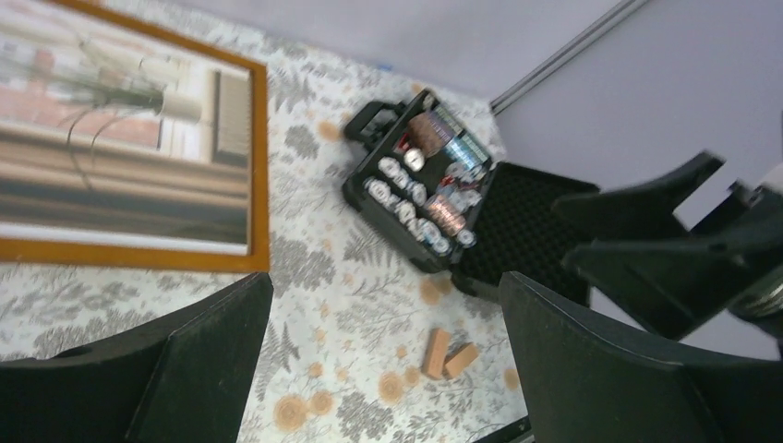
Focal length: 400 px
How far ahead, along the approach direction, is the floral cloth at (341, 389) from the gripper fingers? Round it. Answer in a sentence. The gripper's remaining advance to be level with the floral cloth at (341, 389) is 0.08 m.
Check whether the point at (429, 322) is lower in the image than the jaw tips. Yes.
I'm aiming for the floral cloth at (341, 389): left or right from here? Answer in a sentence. Aligning the TCP with the floral cloth at (341, 389) requires a shift to the left.
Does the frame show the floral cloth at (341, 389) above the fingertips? No.
